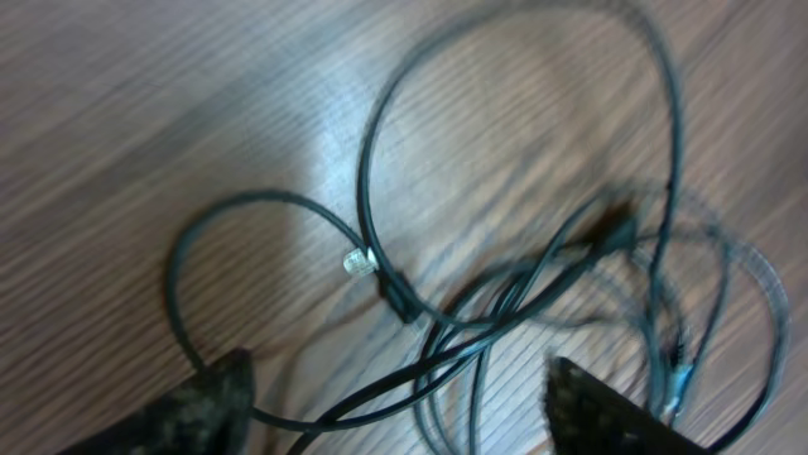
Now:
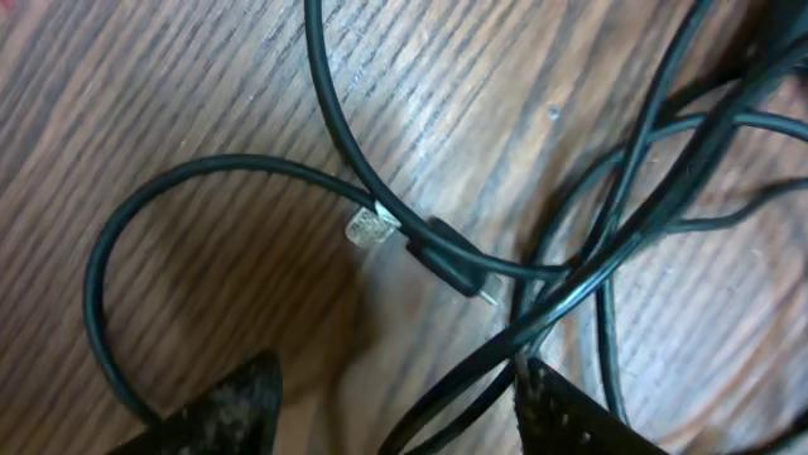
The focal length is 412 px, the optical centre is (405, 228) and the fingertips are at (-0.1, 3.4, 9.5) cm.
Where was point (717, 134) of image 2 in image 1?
[575, 273]
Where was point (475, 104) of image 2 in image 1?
[443, 210]
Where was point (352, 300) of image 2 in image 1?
[331, 305]
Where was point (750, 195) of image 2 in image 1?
[587, 317]
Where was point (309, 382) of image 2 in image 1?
[286, 346]
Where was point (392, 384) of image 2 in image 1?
[336, 369]
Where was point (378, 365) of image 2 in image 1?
[331, 353]
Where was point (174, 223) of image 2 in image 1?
[243, 221]
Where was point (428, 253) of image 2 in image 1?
[390, 289]
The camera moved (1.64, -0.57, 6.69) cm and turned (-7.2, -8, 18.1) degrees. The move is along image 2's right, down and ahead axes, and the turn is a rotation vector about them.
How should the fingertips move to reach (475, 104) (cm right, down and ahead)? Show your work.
Same point in image 1: (443, 210)
Lens distortion: small
Corrected for the turn = (443, 210) rotated by (7.2, 8, -18.1) degrees = (486, 137)
Disparity in y = 137 - 104 = 33 px
Pixels from centre = 137 - 228 = -91 px
Depth = (focal length * move down - pixels from centre * move ahead) / disparity = (412 * (-0.57) - (-91) * 6.69) / 33 = (-234.84 - (-608.79)) / 33 = 373.95 / 33 = 11.3 cm
Right of the camera = (x - centre x) * depth / focal length = (475 - 405) * 11.3 / 412 = 1.9 cm
Down from the camera = (y - centre y) * depth / focal length = (104 - 228) * 11.3 / 412 = -3.4 cm
Offset = (right, down, depth) - fingertips = (1.9, -3.4, 11.3) - (-0.1, 3.4, 9.5) = (2.0, -6.8, 1.8) cm
If I closed now, would that point be between the fingertips? no
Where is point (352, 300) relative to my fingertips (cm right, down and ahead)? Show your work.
Same point in image 1: (331, 305)
Lens distortion: small
Corrected for the turn = (331, 305) rotated by (7.2, 8, -18.1) degrees = (408, 262)
Disparity in x = 408 - 352 = 56 px
Pixels from centre = 408 - 405 = 3 px
Depth = (focal length * move right - pixels from centre * move ahead) / disparity = (412 * 1.64 - 3 * 6.69) / 56 = (675.68 - 20.07) / 56 = 655.61 / 56 = 11.7 cm
Right of the camera = (x - centre x) * depth / focal length = (352 - 405) * 11.7 / 412 = -1.5 cm
Down from the camera = (y - centre y) * depth / focal length = (300 - 228) * 11.7 / 412 = 2.0 cm
Offset = (right, down, depth) - fingertips = (-1.5, 2.0, 11.7) - (-0.1, 3.4, 9.5) = (-1.4, -1.4, 2.2) cm
If I closed now, would that point be between the fingertips? no
